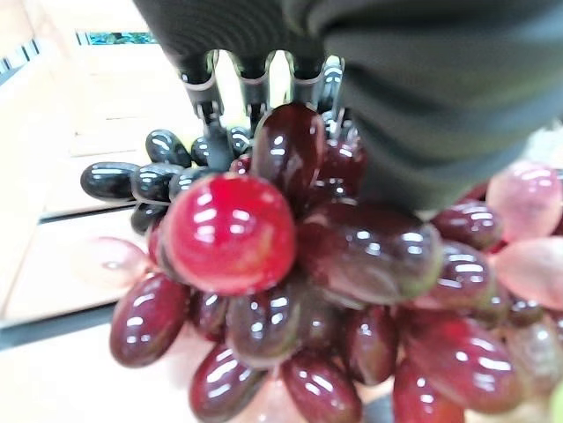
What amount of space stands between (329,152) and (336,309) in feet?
0.201

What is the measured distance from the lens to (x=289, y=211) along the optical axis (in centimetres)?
8.4

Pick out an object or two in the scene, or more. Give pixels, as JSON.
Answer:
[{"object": "red grapes", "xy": [290, 290]}]

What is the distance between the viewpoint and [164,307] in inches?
3.94

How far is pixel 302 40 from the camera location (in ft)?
0.256

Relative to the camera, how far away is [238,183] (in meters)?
0.080

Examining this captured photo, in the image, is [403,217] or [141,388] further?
[141,388]

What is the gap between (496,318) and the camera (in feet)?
0.292

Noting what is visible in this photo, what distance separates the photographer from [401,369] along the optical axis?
91 millimetres

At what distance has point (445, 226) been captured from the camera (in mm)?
93

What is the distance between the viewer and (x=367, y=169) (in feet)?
0.246

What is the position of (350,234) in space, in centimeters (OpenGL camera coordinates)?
(1.8, -0.6, -7.2)

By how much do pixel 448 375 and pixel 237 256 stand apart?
70mm

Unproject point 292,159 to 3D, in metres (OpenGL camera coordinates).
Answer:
(0.003, 0.017, -0.090)

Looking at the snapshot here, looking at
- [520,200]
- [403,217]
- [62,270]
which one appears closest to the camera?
[403,217]

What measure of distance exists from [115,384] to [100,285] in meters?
0.044

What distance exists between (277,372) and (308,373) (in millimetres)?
14
